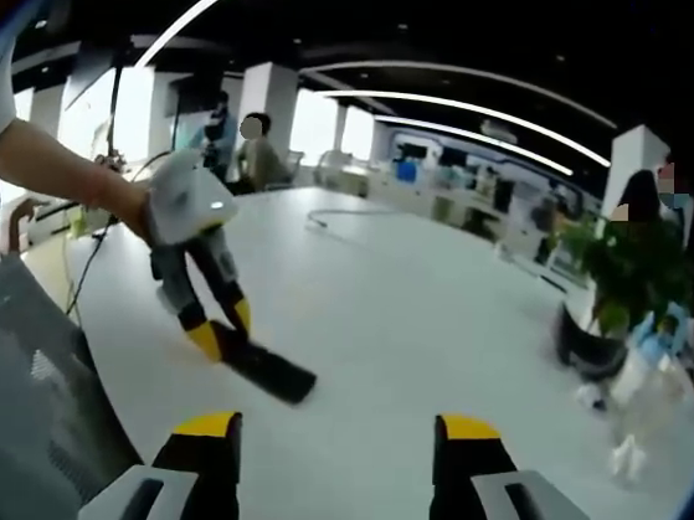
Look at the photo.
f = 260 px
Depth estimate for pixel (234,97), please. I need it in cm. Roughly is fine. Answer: around 328 centimetres
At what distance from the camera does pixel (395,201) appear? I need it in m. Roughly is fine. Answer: around 2.68 metres
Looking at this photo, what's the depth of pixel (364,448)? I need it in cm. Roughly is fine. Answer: around 18 centimetres
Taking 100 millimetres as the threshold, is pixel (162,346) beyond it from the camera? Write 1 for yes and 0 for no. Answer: 1
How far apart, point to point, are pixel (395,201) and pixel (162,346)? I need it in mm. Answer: around 2642 millimetres
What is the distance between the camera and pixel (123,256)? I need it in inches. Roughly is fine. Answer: around 16 inches
